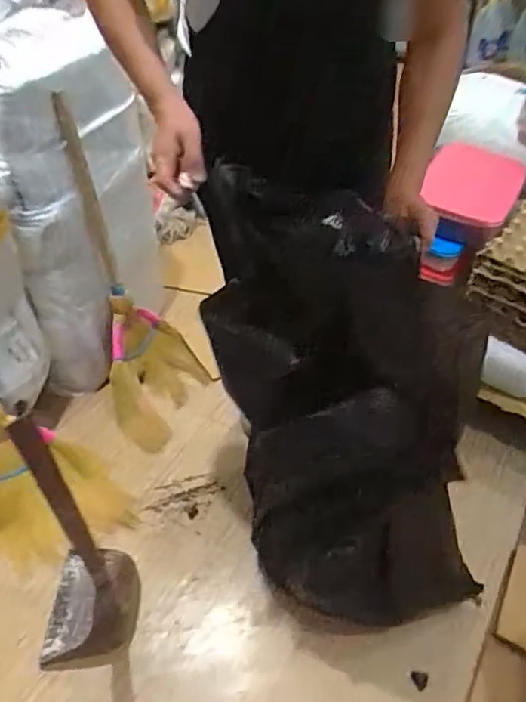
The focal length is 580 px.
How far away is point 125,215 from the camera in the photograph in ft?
5.456

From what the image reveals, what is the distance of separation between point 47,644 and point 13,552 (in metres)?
0.265

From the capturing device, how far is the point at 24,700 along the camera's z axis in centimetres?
112.3

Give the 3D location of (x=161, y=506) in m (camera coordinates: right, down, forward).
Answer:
(-0.254, 0.395, 1.449)

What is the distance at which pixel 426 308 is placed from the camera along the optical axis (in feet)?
4.503

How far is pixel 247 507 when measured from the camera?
1410 millimetres

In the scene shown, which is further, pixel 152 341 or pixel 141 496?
pixel 152 341

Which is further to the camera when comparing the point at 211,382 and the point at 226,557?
the point at 211,382

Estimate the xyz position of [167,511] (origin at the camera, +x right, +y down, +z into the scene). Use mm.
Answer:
(-239, 406, 1439)

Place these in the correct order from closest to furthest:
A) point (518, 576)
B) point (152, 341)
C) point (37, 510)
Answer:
point (518, 576)
point (37, 510)
point (152, 341)

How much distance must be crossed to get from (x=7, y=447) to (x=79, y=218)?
0.592m

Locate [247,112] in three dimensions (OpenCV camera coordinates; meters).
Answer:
(-0.031, -0.541, 1.378)

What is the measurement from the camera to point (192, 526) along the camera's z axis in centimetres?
140.4

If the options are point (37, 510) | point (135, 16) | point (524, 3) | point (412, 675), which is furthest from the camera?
point (524, 3)

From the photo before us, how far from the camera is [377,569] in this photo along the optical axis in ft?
3.816

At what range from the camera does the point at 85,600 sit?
1.262m

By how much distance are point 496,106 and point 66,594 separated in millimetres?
1537

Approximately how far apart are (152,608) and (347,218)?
953mm

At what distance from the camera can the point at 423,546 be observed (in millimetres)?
1134

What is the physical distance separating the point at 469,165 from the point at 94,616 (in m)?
1.313

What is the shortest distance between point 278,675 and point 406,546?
377 millimetres

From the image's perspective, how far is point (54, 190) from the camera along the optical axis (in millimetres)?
1412
